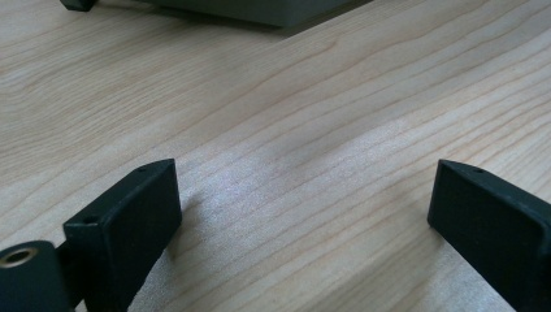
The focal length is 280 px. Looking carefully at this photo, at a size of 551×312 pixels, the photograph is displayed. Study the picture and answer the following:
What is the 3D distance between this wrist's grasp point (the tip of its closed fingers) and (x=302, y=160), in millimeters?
7

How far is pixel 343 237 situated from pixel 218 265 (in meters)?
0.045

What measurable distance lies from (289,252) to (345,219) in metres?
0.024

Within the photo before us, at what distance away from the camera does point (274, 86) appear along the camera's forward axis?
0.135 meters

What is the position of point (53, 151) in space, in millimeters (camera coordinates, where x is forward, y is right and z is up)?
(111, -88, 2)

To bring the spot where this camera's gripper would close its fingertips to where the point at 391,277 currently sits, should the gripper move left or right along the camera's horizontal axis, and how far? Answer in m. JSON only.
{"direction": "right", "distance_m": 0.030}

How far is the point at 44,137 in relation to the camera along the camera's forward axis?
0.114 meters

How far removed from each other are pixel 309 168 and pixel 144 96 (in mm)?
83

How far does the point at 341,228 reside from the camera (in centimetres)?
10.3

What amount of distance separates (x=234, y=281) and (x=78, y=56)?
5.28 inches

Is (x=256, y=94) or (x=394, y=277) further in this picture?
(x=256, y=94)

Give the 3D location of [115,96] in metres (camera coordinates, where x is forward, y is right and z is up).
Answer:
(0.130, -0.074, 0.027)

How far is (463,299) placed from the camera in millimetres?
88

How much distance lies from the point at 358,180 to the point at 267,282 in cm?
5.2

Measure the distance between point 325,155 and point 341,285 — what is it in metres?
0.049

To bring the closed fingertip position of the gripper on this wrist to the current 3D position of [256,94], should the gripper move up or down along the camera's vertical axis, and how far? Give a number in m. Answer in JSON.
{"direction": "up", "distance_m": 0.036}

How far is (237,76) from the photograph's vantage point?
0.454 feet

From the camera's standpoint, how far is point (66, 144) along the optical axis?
113 mm

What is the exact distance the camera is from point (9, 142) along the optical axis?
111 mm

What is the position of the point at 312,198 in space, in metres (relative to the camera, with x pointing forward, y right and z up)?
(0.109, 0.014, -0.016)

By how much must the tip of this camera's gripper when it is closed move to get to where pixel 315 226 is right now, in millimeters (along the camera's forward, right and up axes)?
(-11, 5, -18)

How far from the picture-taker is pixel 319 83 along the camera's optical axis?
0.449ft

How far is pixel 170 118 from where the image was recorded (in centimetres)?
12.6
